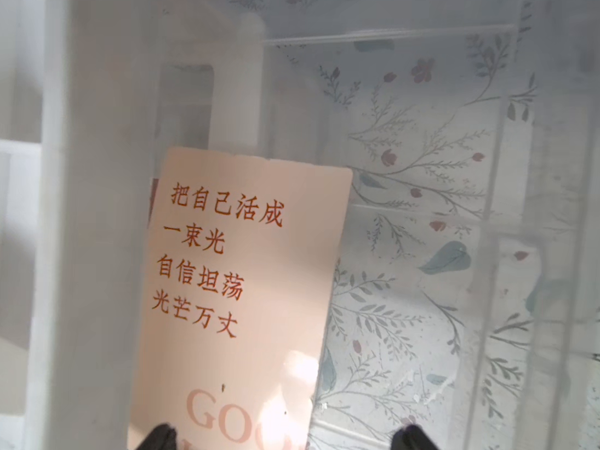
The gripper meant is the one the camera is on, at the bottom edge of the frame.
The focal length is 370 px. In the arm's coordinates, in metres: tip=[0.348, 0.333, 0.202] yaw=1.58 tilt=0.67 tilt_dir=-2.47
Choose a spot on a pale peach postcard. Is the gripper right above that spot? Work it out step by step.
Pale peach postcard: at (236, 312)
Where the gripper would land: (407, 326)
Offset right in the image ≈ -0.047 m
Offset up in the image ≈ 0.023 m
Image right, in the arm's axes = (cos(yaw), sin(yaw)) = (cos(1.58), sin(1.58)) = (-0.009, 1.000)
Image up, in the arm's axes = (-sin(yaw), cos(yaw)) = (-1.000, -0.009)
Move = offset right · image right + offset up · image up = -0.047 · (-0.009, 1.000) + 0.023 · (-1.000, -0.009) = (-0.023, -0.047) m
Goal = tip + move = (0.348, 0.333) + (-0.023, -0.047) = (0.325, 0.286) m
Distance to move = √((-0.023)² + (-0.047)²) = 0.052 m
Lined up (within 0.02 m)? 0.052 ≥ 0.02, so no
